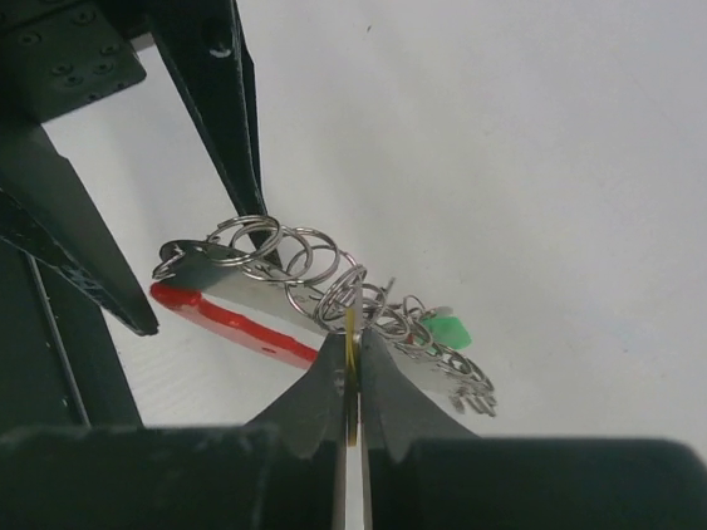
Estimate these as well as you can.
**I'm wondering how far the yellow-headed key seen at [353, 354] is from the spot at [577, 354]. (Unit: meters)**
0.244

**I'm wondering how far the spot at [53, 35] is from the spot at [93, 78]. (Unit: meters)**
0.025

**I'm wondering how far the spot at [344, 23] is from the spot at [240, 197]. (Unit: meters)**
0.324

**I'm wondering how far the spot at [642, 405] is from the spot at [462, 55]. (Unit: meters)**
0.294

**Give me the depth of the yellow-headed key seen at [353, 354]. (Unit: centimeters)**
12.4

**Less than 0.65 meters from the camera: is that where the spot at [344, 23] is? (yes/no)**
Yes.

